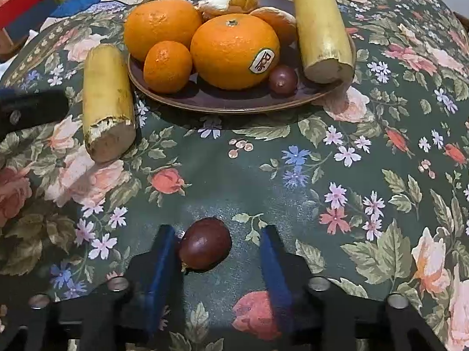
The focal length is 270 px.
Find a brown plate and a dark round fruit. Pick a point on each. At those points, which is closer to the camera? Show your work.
Brown plate: at (197, 97), depth ≈ 18.3 cm
Dark round fruit: at (207, 242), depth ≈ 11.5 cm
Depths: 11.5 < 18.3
Closer: dark round fruit
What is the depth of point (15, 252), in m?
0.125
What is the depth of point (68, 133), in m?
0.185
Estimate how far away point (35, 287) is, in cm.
11.2
